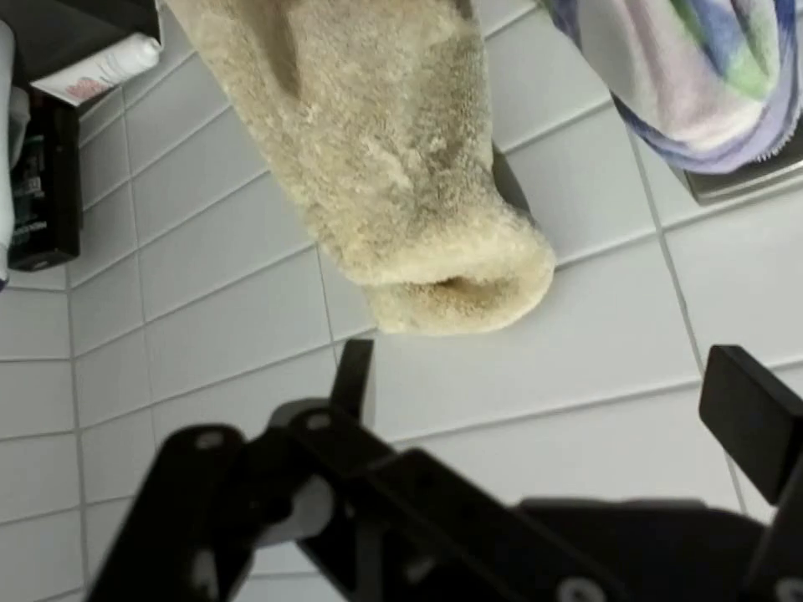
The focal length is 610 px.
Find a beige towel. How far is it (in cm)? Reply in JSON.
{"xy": [386, 143], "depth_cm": 27.8}
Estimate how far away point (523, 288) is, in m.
0.302
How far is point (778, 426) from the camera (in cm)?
12.8
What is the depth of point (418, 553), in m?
0.084
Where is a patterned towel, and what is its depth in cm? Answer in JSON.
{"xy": [717, 84], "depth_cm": 19.9}
